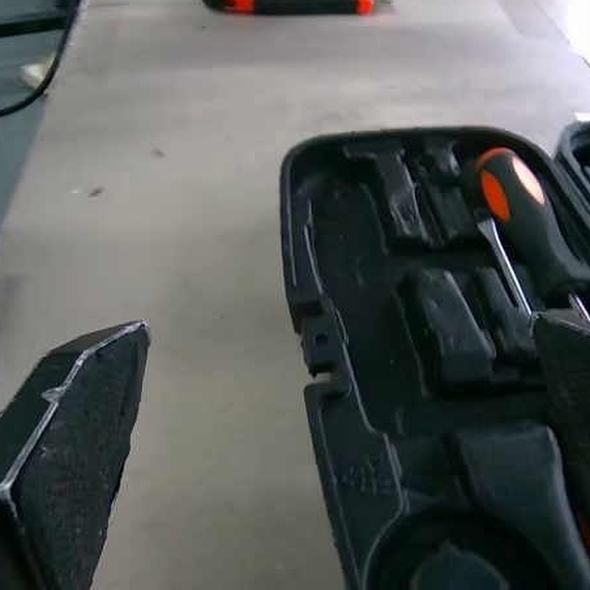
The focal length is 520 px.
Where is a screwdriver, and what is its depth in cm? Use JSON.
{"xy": [514, 197], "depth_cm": 23.4}
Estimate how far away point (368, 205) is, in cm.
25.0
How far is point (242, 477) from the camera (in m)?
0.180
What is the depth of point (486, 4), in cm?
41.3
